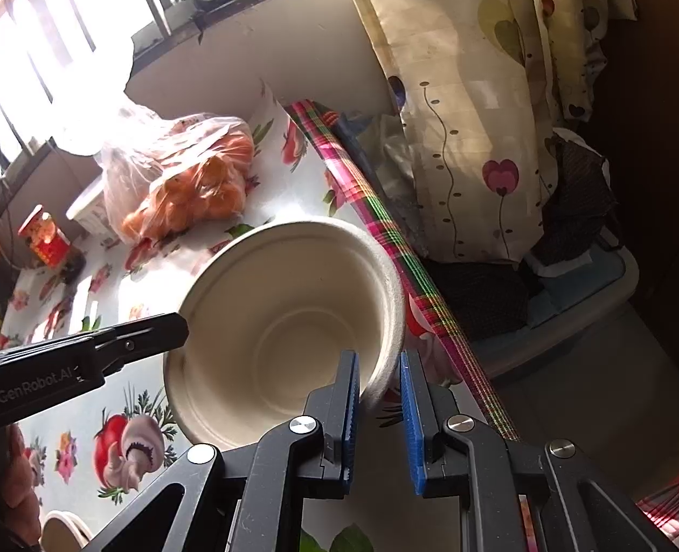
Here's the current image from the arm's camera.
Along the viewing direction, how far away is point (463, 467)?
6.6 centimeters

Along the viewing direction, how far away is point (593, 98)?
48.5 centimeters

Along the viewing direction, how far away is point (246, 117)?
52.5 centimeters

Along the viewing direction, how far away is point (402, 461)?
13.5 centimeters

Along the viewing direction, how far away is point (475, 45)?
23.9 centimeters

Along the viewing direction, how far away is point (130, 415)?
21.0 centimeters

